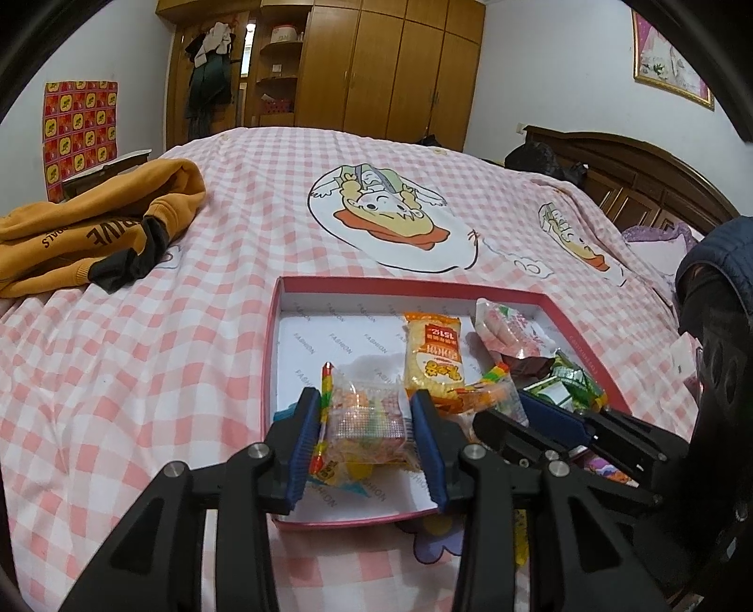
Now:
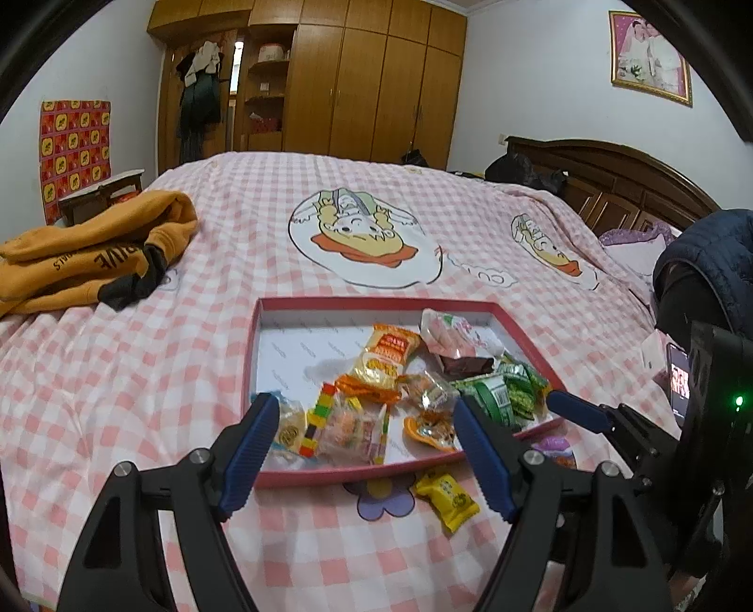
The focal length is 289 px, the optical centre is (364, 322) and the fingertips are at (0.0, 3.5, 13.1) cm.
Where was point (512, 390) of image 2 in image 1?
[574, 396]
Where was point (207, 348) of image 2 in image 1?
[212, 339]
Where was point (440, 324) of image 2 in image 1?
[499, 316]
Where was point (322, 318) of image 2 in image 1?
[355, 303]
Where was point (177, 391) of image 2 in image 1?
[173, 395]
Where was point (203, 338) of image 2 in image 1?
[207, 326]
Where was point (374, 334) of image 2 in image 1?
[415, 324]
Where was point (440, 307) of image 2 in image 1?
[489, 296]
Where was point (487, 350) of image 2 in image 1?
[546, 348]
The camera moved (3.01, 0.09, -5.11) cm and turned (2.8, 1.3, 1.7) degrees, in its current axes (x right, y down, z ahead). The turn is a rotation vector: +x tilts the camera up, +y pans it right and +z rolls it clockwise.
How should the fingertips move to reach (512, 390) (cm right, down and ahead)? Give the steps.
Same point in image 1: (574, 396)
Lens distortion: too large to triangulate
Depth: about 22.9 cm
Right of the camera: about 13.3 cm
Down from the camera: about 6.1 cm
From the fingertips = (right, down, depth) - fingertips = (13.3, 6.1, 22.9) - (0.0, 3.5, 13.1) = (13.3, 2.6, 9.8) cm
Would closing now pinch that exact spot? no
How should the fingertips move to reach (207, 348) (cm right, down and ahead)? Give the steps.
Same point in image 1: (212, 339)
Lens distortion: too large to triangulate
Depth: about 23.2 cm
Right of the camera: about -14.1 cm
Down from the camera: about 2.4 cm
From the fingertips = (right, down, depth) - fingertips = (-14.1, 2.4, 23.2) - (0.0, 3.5, 13.1) = (-14.1, -1.1, 10.1) cm
Would closing now pinch that exact spot? no
